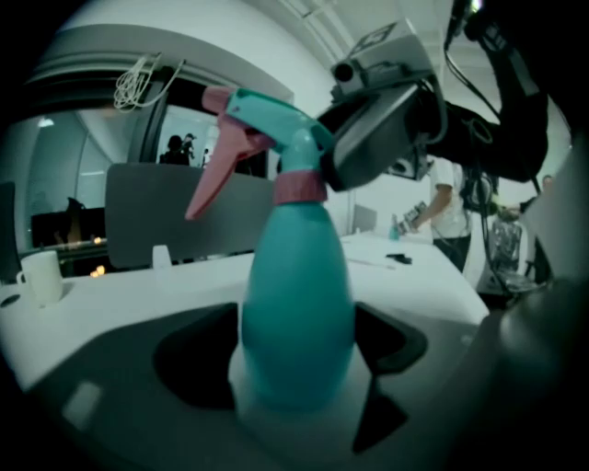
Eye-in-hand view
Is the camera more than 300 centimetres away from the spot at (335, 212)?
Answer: Nope.
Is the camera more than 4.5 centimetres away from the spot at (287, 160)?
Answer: Yep.
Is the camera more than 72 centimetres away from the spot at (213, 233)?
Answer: Nope.
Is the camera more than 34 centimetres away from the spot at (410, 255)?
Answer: Yep.
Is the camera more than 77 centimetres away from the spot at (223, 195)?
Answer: Nope.
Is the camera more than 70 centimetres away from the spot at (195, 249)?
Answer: Nope.
